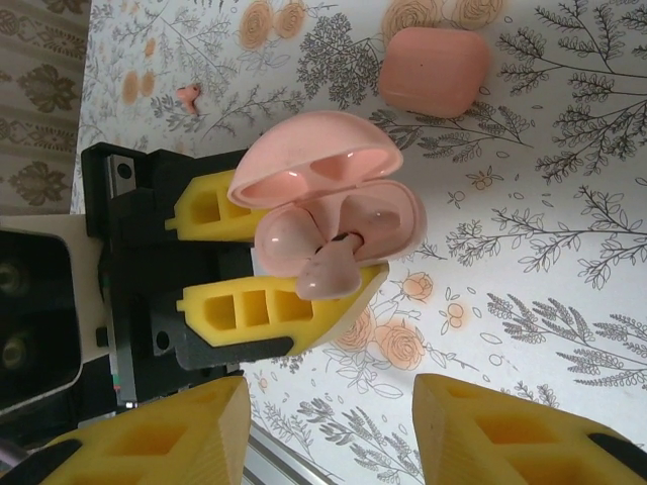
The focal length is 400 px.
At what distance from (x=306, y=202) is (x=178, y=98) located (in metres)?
0.349

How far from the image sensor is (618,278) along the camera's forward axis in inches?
6.92

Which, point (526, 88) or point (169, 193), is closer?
point (169, 193)

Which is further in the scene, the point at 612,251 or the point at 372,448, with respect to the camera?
the point at 372,448

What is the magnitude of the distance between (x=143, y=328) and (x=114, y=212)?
0.041m

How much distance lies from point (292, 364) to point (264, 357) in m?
0.187

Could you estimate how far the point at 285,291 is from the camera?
121 mm

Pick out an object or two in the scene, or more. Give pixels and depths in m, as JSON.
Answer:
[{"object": "closed pink box", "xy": [435, 71], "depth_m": 0.209}, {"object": "glossy pale-coral case", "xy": [384, 216], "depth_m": 0.105}]

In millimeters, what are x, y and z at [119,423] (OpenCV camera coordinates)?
(-37, 32, 69)

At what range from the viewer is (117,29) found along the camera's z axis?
19.02 inches

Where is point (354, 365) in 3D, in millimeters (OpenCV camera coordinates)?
(19, 82, 263)

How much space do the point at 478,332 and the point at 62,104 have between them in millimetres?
671

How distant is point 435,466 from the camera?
77mm

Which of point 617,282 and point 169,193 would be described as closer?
point 169,193

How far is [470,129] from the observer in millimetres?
217

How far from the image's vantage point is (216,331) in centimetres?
12.1

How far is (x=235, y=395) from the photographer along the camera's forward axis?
8.1cm

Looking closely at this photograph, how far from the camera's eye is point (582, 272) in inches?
7.26
